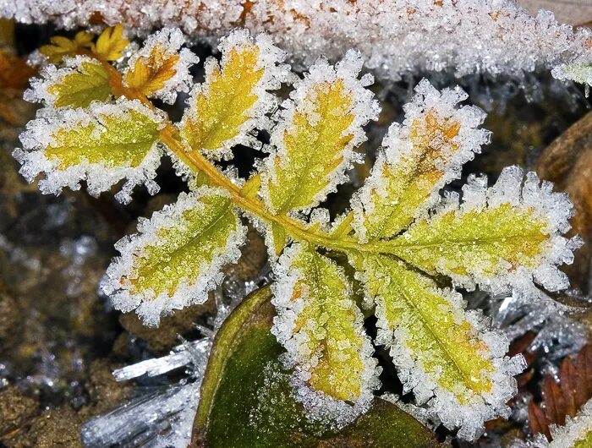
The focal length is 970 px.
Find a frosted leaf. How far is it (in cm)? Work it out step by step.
Pixel: (495, 236)
Opposite edges: (393, 248), (569, 226)
Span in the image = √((569 − 393)² + (248 − 226)²) = 177 px
Real span ≈ 2.0 cm
Distance = focal length × real span ÷ span in the image = 970 × 2.0 ÷ 177 = 11.0 cm
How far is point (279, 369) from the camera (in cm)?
11.2
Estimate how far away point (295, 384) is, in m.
0.109
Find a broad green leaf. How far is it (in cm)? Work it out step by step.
Pixel: (271, 401)
Opposite edges: (208, 365), (435, 446)
Span in the image = √((435 − 208)² + (446 − 365)²) = 241 px
Real span ≈ 2.8 cm
Distance = focal length × real span ÷ span in the image = 970 × 2.8 ÷ 241 = 11.3 cm
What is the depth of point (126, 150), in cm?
11.2
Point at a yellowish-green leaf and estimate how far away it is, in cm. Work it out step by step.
Pixel: (439, 346)
Opposite edges: (370, 258), (493, 412)
Span in the image = √((493 − 370)² + (412 − 258)²) = 197 px
Real span ≈ 2.2 cm
Distance = focal length × real span ÷ span in the image = 970 × 2.2 ÷ 197 = 10.8 cm
